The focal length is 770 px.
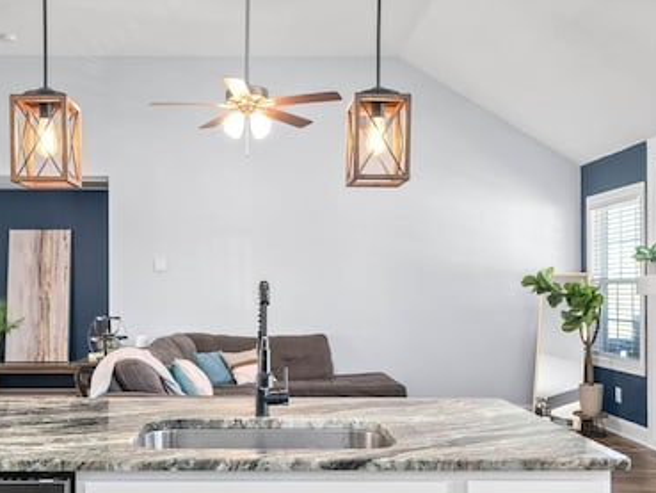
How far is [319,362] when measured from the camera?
20.9ft

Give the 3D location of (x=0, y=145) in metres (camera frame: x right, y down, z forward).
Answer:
(-2.88, -0.89, 6.57)

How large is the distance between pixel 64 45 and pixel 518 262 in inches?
172

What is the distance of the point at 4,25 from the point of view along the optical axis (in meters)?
5.83

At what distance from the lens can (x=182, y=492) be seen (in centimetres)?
173

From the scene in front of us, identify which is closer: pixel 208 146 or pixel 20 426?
pixel 20 426

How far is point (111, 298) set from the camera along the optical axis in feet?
21.7

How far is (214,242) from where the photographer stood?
6.72 meters

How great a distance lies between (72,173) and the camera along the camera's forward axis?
2157 millimetres

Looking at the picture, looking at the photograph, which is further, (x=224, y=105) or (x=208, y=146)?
(x=208, y=146)

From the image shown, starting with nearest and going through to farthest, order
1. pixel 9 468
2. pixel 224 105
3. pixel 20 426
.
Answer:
pixel 9 468, pixel 20 426, pixel 224 105

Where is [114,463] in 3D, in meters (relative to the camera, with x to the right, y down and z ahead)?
(-0.49, 0.50, 1.70)

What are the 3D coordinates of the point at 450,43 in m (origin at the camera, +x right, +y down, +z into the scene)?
(0.95, -1.57, 6.13)

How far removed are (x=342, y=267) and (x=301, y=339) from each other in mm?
770

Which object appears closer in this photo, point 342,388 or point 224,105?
point 224,105

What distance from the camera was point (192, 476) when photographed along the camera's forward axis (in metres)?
1.74

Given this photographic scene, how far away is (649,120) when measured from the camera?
5672mm

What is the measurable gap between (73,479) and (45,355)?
19.0ft

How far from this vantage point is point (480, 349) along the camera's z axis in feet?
22.8

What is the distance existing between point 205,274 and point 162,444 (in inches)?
178

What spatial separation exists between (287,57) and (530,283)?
2872 mm

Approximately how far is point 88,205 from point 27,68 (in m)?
1.44

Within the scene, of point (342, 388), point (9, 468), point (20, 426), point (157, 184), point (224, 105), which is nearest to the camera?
point (9, 468)
